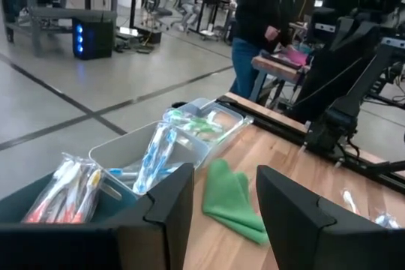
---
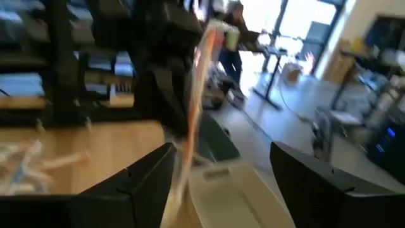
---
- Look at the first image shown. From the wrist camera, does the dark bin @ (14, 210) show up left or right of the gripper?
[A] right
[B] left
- B
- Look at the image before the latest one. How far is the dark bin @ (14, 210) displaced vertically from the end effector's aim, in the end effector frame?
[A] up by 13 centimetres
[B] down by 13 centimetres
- B
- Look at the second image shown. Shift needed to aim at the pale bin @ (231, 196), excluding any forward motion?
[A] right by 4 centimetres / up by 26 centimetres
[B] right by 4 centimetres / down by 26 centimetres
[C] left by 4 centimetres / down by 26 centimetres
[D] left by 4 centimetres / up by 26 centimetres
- B
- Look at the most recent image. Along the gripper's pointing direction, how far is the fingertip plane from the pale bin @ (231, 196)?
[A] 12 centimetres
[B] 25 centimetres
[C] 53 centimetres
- B
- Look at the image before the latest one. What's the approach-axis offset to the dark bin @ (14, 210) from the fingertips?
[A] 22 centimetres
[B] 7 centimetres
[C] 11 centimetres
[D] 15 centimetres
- D
